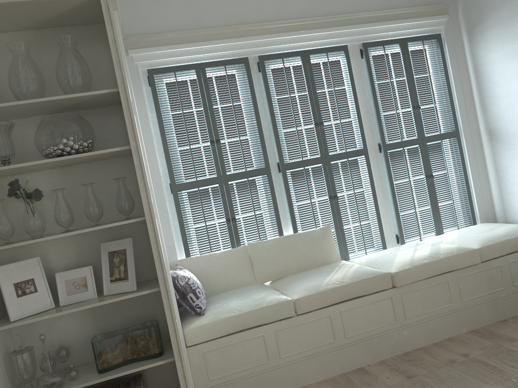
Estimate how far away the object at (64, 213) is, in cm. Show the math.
Opposite edges: (57, 188), (68, 231)
Actual span ≈ 25.5 cm
Apparent span = √((68 - 57)² + (231 - 188)²) = 44 px
Focal length ≈ 450 px
Depth = focal length × actual span / apparent span = 450 × 25.5 / 44 = 260.8 cm
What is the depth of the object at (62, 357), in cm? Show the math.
Opposite edges: (67, 346), (62, 369)
Actual span ≈ 13.5 cm
Apparent span = √((67 - 62)² + (369 - 346)²) = 24 px
Depth = focal length × actual span / apparent span = 450 × 13.5 / 24 = 253.1 cm
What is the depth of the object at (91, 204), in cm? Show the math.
Opposite edges: (90, 183), (96, 225)
Actual span ≈ 25.2 cm
Apparent span = √((96 - 90)² + (225 - 183)²) = 42 px
Depth = focal length × actual span / apparent span = 450 × 25.2 / 42 = 270.0 cm
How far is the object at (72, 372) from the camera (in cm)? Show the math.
Opposite edges: (71, 364), (71, 379)
Actual span ≈ 8.9 cm
Apparent span = 379 - 364 = 15 px
Depth = focal length × actual span / apparent span = 450 × 8.9 / 15 = 267.0 cm
